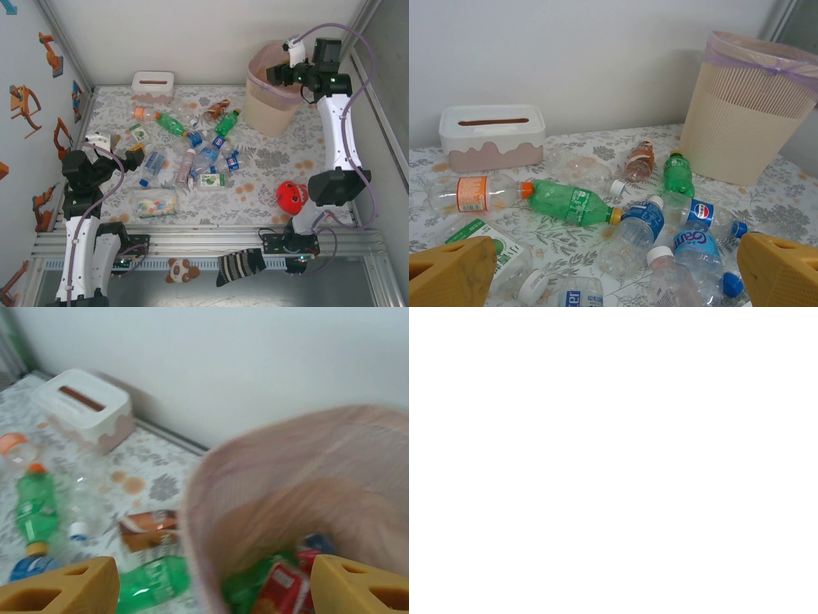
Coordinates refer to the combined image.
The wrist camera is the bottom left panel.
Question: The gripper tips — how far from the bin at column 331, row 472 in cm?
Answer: 25.4 centimeters

